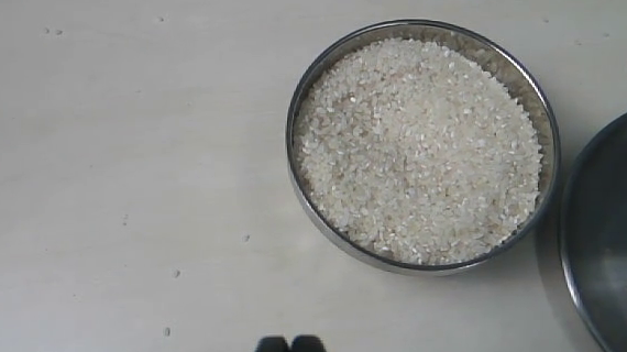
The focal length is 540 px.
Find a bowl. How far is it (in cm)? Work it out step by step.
Pixel: (474, 46)
Edges: (286, 147), (559, 147)
Size in pixels = 559 - 286 = 273 px
True size ~ 13.8 cm
Depth = focal length * true size / size in pixels = 540 * 13.8 / 273 = 27.3 cm
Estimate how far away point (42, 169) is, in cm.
33.7
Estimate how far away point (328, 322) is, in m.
0.31
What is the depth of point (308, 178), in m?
0.27
